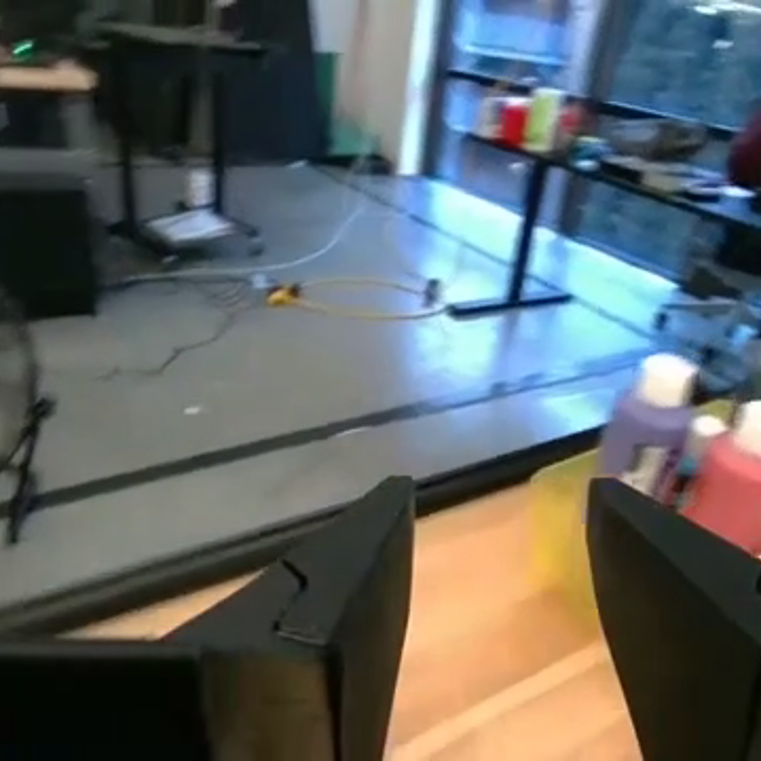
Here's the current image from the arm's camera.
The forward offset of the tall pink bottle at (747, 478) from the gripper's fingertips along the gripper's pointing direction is 22.3 centimeters.
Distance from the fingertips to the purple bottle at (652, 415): 30.9 centimeters.
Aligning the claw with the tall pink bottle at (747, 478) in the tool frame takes 15.2 centimeters to the right and 11.1 centimeters down.
